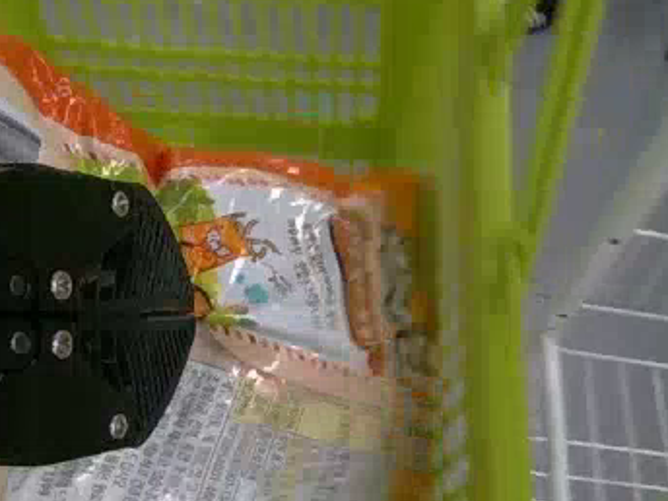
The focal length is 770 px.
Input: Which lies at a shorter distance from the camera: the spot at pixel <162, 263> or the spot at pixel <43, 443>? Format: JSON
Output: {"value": "spot at pixel <43, 443>"}
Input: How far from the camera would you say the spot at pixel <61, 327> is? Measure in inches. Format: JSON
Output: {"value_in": 5.3}
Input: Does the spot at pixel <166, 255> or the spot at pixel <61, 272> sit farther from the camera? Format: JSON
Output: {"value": "spot at pixel <166, 255>"}
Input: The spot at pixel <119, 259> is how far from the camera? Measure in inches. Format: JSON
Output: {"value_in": 6.0}
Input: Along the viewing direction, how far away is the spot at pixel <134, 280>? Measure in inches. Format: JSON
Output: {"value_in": 6.1}
